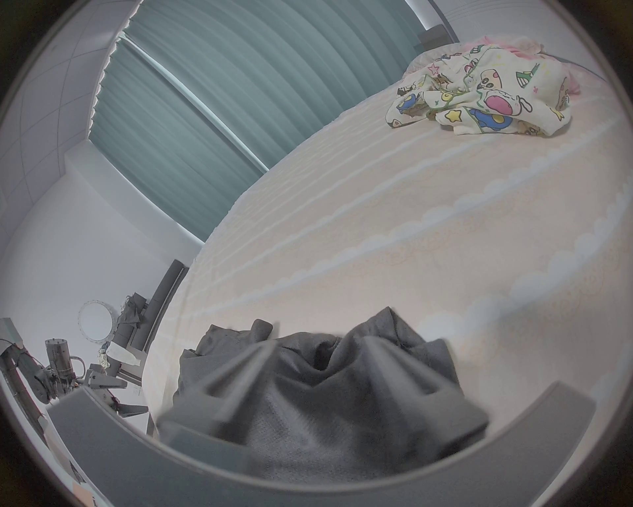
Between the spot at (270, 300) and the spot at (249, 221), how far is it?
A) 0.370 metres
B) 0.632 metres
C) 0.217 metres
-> A)
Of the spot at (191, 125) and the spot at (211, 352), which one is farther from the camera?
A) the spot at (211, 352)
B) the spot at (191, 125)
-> B)
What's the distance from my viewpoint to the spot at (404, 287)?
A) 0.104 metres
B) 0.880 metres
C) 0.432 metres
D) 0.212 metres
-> A)
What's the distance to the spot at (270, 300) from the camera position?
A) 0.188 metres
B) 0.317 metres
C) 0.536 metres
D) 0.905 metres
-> A)
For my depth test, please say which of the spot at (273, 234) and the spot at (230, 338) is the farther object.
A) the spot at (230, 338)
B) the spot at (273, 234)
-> B)
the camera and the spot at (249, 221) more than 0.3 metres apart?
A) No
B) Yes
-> B)
